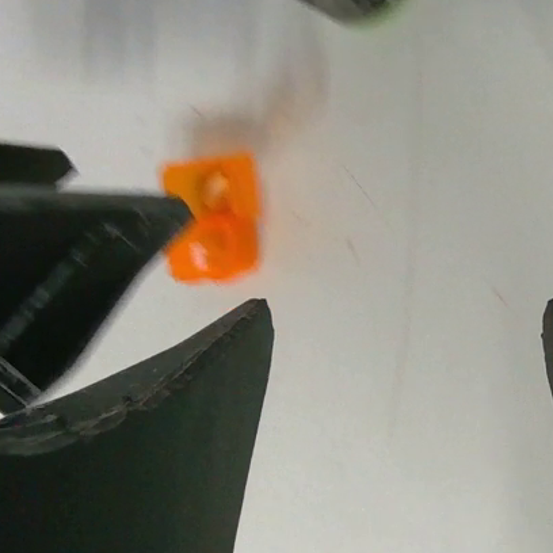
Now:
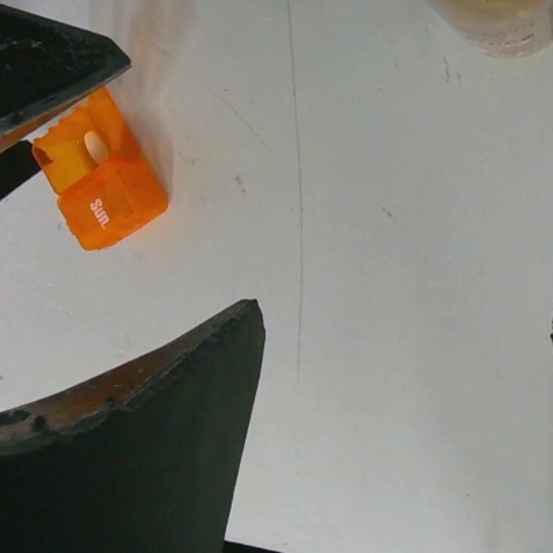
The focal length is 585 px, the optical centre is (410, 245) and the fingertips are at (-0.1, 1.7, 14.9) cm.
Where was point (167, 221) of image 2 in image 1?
[274, 271]
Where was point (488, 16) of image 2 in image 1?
out of view
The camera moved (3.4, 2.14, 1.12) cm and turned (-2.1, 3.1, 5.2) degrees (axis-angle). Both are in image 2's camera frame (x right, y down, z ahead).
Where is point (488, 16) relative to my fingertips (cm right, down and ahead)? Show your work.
In image 1: out of view, so can't triangulate
Estimated depth ≈ 16.3 cm
Right of the camera = (x - centre x) × depth / focal length = (488 - 410) × 16.3 / 585 = 2.2 cm
Down from the camera = (y - centre y) × depth / focal length = (16 - 245) × 16.3 / 585 = -6.4 cm
Offset = (right, down, depth) - fingertips = (2.2, -6.4, 16.3) - (-0.1, 1.7, 14.9) = (2.3, -8.1, 1.4) cm
Is that point where the fingertips would close? no
